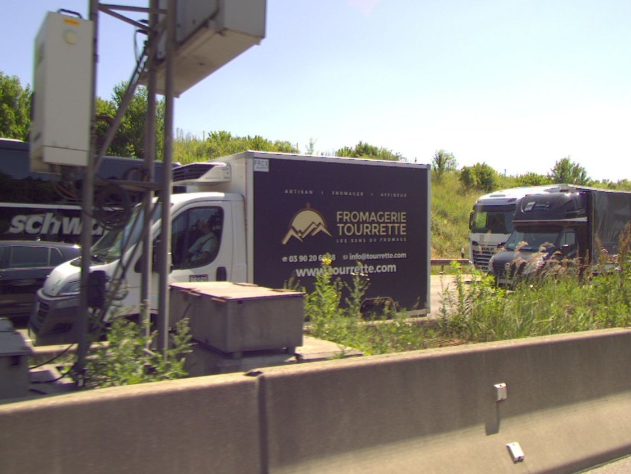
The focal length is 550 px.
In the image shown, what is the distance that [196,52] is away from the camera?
128 inches

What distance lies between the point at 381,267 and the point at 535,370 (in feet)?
13.4

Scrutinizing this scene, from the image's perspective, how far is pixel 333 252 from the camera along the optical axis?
747cm

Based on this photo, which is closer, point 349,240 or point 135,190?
point 135,190

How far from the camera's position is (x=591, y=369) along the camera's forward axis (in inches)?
169

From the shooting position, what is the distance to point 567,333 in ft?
13.8

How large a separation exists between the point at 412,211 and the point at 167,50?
5589 millimetres

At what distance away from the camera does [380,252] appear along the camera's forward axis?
26.0 ft

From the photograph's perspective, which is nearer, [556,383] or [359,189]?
[556,383]

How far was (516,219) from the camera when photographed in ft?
62.2

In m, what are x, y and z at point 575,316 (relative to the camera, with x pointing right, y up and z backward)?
(2.31, -0.69, -5.15)

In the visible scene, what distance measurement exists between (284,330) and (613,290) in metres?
3.98

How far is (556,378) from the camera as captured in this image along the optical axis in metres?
4.04

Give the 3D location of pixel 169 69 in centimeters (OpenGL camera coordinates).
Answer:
(-96, 105, -355)

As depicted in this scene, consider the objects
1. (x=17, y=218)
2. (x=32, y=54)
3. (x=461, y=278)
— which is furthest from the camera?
(x=17, y=218)

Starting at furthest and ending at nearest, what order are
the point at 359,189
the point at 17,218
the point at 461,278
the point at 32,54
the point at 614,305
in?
the point at 17,218 > the point at 359,189 > the point at 461,278 > the point at 614,305 > the point at 32,54

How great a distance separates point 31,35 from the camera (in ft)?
8.90

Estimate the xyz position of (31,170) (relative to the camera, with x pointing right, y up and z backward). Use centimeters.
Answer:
(-158, 36, -296)

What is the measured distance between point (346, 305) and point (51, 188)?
2.04m

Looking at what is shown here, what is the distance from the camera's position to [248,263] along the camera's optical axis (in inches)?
265

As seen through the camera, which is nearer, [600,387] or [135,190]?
[135,190]

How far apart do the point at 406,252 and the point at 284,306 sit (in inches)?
206

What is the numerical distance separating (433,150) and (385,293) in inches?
1656
